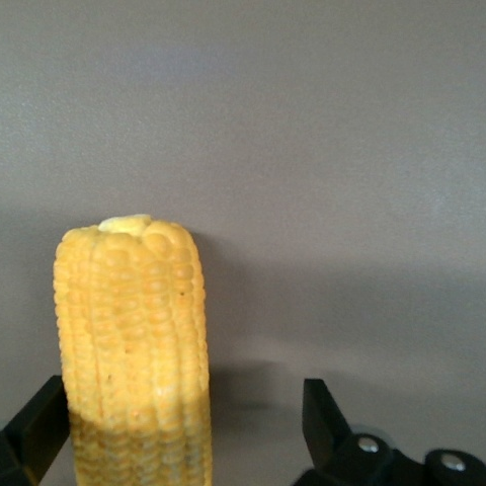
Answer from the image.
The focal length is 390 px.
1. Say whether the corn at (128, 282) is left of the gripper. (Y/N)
Y
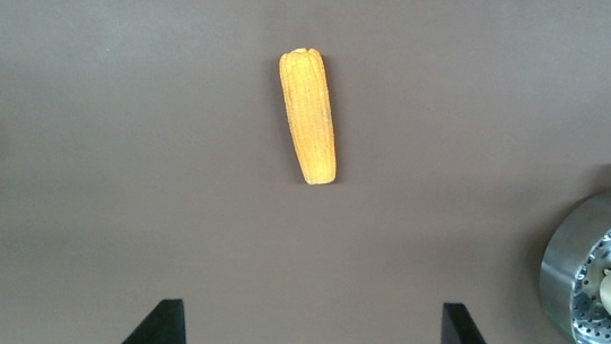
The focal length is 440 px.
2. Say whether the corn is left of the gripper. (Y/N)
Y
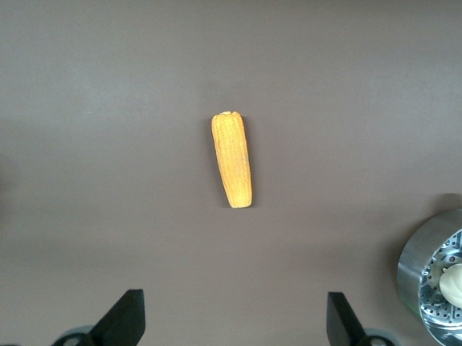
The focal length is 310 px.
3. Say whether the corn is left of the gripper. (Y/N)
Y
